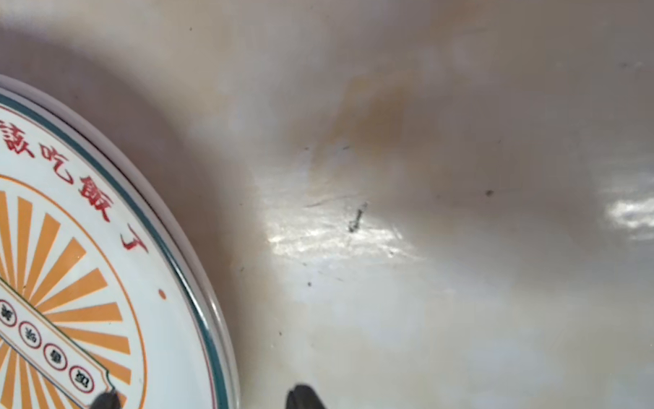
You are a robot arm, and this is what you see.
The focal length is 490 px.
1. The surface at (20, 263) or the surface at (520, 246): which one is farther away from the camera?
The surface at (20, 263)
2. The surface at (227, 359) or the surface at (324, 0): which one is farther away from the camera?
The surface at (227, 359)
3. Range to the surface at (333, 261)? Give it in inches.
Around 5.6 in
4. Could you check if the surface at (178, 313) is closer to the camera than 3.3 in?
Nope
5. How far would I have to move to get from the surface at (227, 359) to the surface at (324, 0) in a straight line? Give it in inches.
Around 3.8 in
6. I want to know how far the surface at (178, 313) is from the surface at (520, 246). Give it in inches.
Around 3.6 in
